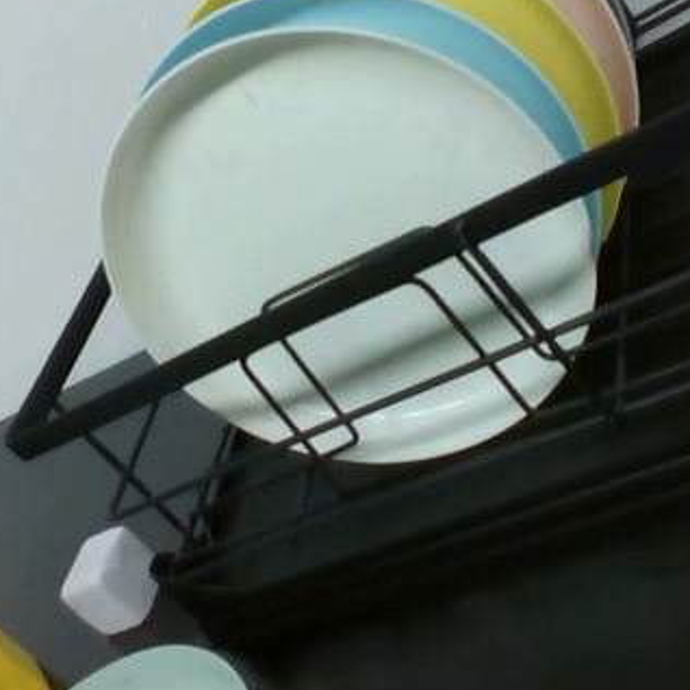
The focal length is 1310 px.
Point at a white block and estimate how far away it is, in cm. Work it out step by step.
Pixel: (107, 586)
Edges: (83, 619), (144, 546)
Size in the image = √((144 − 83)² + (619 − 546)²) = 95 px
Physical size ≈ 4.3 cm
Depth = focal length × physical size / size in the image = 1310 × 4.3 / 95 = 59.3 cm
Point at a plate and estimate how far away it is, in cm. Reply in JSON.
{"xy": [291, 148], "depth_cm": 47.5}
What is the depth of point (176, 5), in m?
0.70
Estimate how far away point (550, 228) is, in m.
0.47
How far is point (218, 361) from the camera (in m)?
0.45
